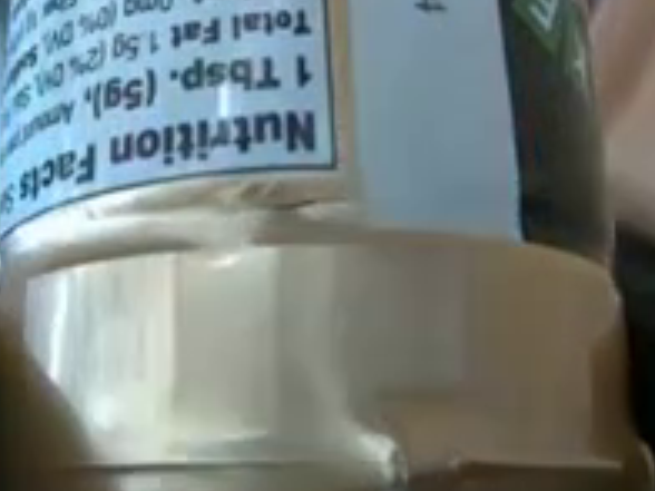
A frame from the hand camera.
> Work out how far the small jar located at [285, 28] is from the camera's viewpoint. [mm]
86 millimetres.
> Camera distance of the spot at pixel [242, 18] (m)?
0.086 metres.
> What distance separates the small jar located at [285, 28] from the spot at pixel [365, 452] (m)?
0.033 metres.
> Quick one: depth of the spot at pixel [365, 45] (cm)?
8.6 centimetres.
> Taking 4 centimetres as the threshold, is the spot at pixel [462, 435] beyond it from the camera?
Yes.
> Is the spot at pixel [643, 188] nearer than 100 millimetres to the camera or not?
No.
